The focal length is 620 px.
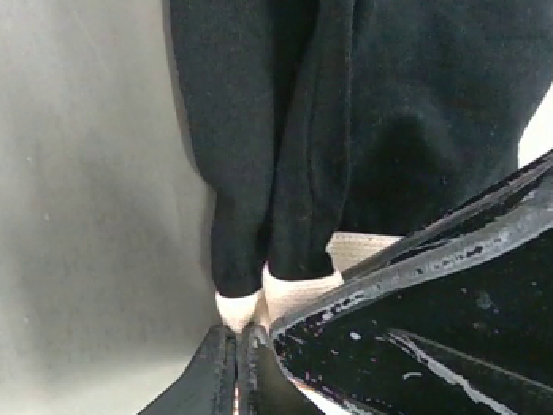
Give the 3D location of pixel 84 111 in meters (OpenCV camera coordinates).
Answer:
(-0.038, -0.019, 0.122)

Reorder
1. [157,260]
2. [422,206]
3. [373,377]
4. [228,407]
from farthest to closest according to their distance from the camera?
[422,206] > [157,260] > [373,377] > [228,407]

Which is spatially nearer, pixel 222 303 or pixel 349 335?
pixel 349 335

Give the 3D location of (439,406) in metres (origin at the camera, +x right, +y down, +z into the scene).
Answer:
(0.028, 0.034, 0.106)

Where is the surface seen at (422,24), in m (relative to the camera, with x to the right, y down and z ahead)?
(0.035, -0.044, 0.157)

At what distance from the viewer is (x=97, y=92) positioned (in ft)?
0.404

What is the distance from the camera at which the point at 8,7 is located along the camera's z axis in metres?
0.112

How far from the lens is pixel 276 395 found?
9.8cm

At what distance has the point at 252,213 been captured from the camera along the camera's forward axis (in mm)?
139

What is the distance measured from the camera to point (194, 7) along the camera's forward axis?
0.126m

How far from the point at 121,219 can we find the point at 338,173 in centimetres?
5.0

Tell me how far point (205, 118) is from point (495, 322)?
71 millimetres

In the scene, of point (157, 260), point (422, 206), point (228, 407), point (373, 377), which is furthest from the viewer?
point (422, 206)

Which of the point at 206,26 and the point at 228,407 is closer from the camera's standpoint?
the point at 228,407

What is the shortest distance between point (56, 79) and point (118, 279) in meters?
0.043

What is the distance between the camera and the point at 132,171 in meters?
0.130

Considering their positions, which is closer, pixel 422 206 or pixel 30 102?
pixel 30 102

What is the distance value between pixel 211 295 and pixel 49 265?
1.56 inches

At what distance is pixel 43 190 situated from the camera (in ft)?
0.396

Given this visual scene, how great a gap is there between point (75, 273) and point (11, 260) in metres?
0.013

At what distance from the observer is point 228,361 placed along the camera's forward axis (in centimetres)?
11.7

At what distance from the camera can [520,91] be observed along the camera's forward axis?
0.172 meters
